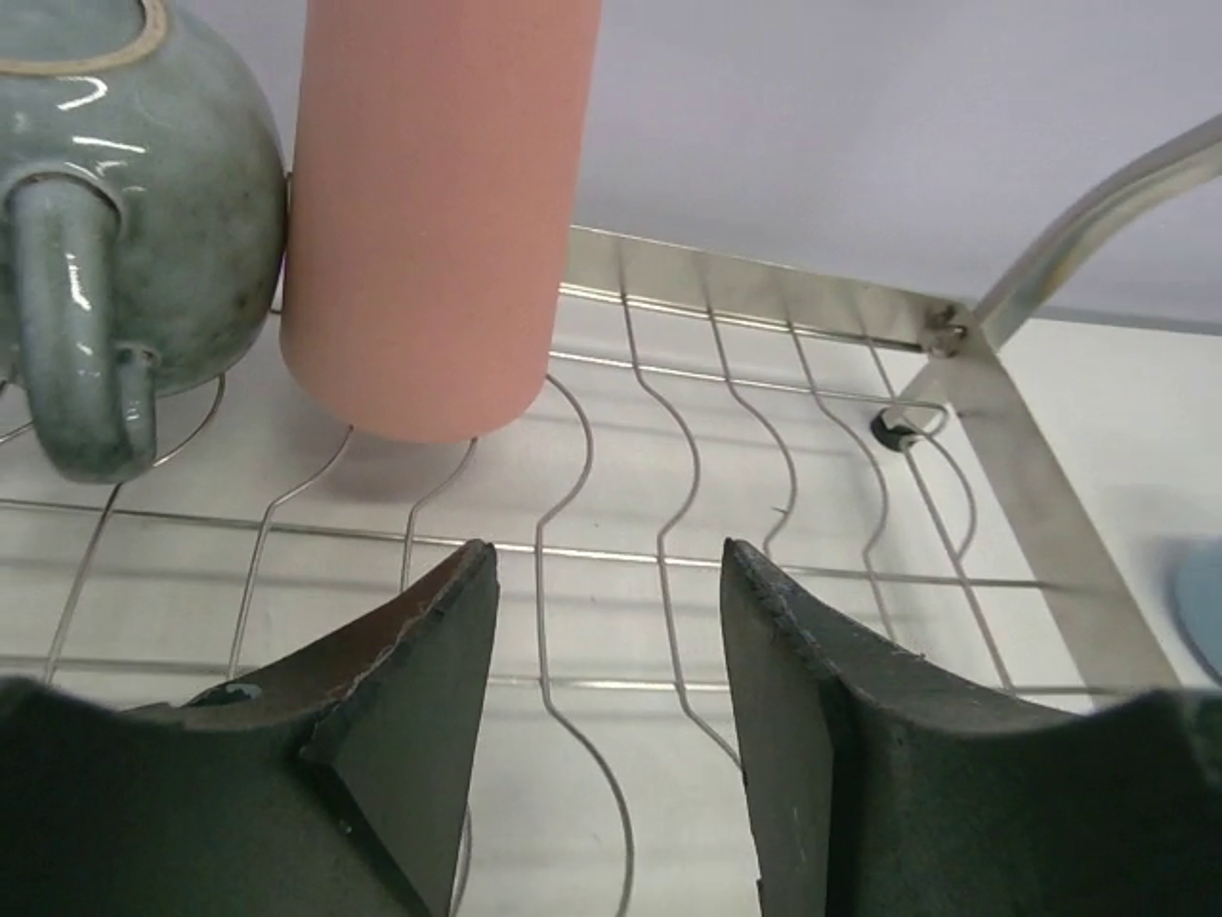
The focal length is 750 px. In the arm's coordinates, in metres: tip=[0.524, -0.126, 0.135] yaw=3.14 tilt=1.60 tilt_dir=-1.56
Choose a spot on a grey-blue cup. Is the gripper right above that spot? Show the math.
Grey-blue cup: at (142, 163)
Where the gripper would land: (510, 752)
Offset right in the picture ≈ -0.112 m
Offset up in the picture ≈ 0.068 m
Picture right, in the arm's axes = (cos(yaw), sin(yaw)) = (cos(3.14), sin(3.14)) = (-1.000, 0.002)
Picture up, in the arm's axes = (-sin(yaw), cos(yaw)) = (-0.002, -1.000)
Move = offset right · picture right + offset up · picture up = -0.112 · (-1.000, 0.002) + 0.068 · (-0.002, -1.000) = (0.112, -0.068) m
New position = tip + move = (0.524, -0.126) + (0.112, -0.068) = (0.636, -0.194) m
Length of the move = √(0.112² + (-0.068)²) = 0.131 m
Lined up (within 0.02 m)? 0.131 ≥ 0.02, so no
